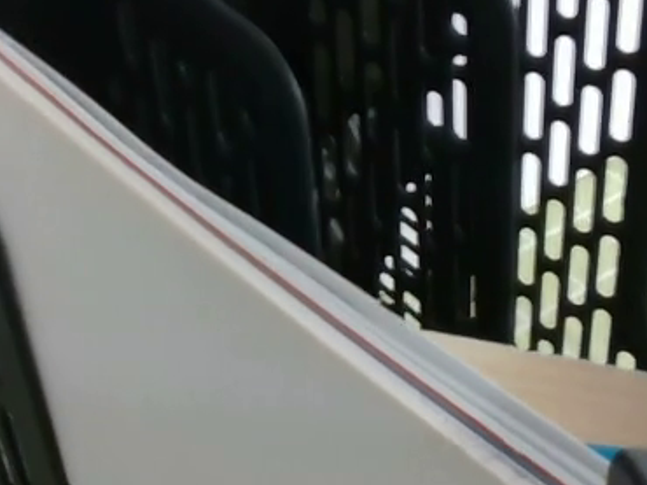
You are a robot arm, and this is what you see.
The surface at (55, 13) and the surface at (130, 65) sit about 2.9 centimeters from each other.
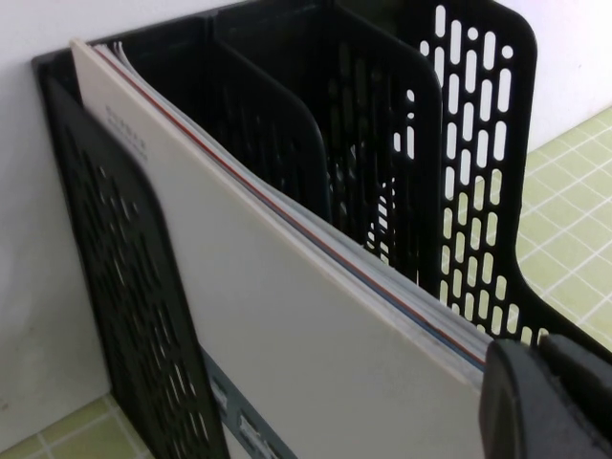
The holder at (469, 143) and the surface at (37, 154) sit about 26.3 centimeters from each other.
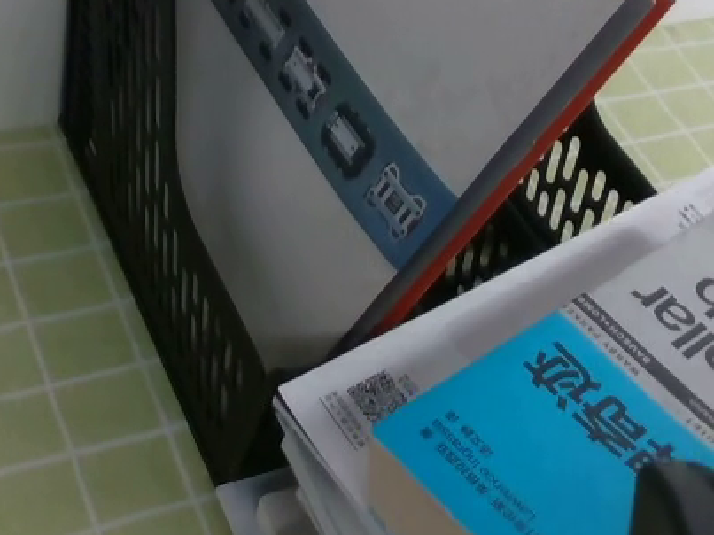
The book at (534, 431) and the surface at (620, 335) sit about 6.9 centimeters from each other.
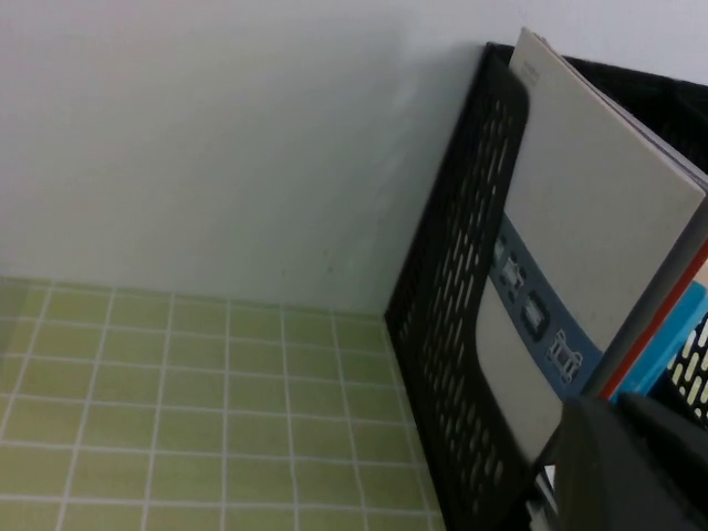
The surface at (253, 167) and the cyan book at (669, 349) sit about 34.2 centimeters from each other.
